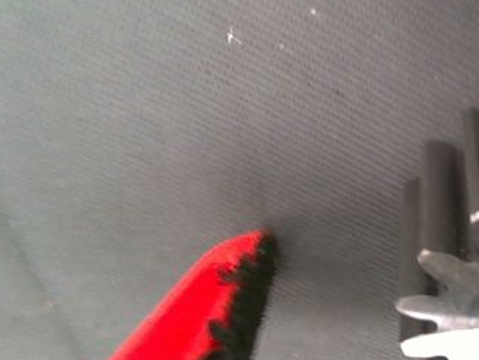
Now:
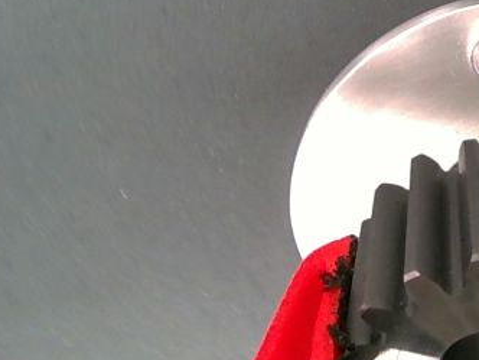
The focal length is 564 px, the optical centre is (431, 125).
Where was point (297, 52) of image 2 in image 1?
out of view
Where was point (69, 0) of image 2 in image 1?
out of view
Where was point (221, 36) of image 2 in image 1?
out of view
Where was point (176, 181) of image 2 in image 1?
out of view
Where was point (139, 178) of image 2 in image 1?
out of view
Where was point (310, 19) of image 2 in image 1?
out of view
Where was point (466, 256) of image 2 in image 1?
on the gripper
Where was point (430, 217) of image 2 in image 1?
on the gripper
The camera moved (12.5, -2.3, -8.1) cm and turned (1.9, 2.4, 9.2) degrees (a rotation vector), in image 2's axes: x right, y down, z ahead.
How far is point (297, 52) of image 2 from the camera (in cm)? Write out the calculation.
Match in image 1: out of view, so can't triangulate
Depth ≈ 15.2 cm
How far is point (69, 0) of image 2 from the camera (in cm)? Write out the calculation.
Match in image 1: out of view, so can't triangulate
Depth ≈ 13.8 cm
